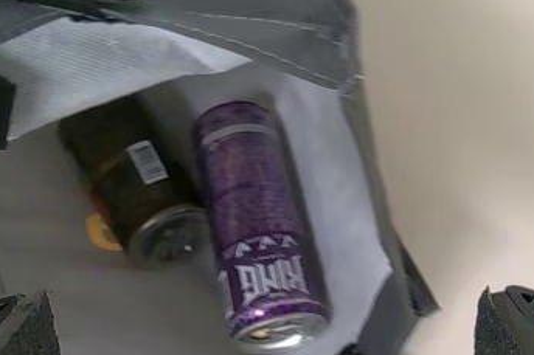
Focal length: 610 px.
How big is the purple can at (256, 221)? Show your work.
Physical span ≈ 17.0 cm
Opposite edges: (230, 102), (284, 347)
Span in the image = √((284 − 230)² + (347 − 102)²) = 251 px
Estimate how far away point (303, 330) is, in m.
0.377
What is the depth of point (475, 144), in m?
0.404
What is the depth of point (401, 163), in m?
0.414
